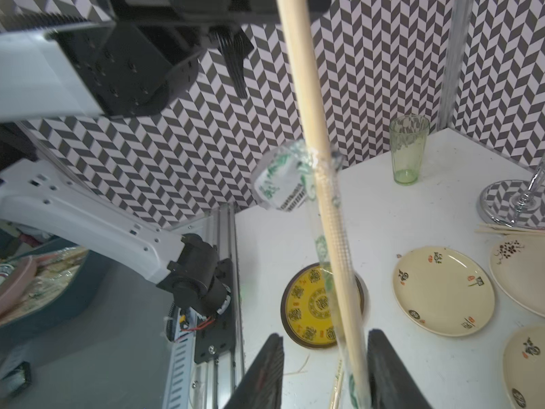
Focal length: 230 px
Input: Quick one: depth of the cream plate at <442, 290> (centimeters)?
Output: I'd estimate 34.5 cm.
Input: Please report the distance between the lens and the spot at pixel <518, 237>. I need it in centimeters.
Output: 35.6 cm from the camera.
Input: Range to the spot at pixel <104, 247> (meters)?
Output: Close to 0.346 m.
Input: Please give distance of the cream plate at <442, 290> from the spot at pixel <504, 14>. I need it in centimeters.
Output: I'd say 56.6 cm.
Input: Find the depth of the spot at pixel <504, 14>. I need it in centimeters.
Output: Approximately 42.6 cm.
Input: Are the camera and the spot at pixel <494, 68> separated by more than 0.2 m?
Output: yes
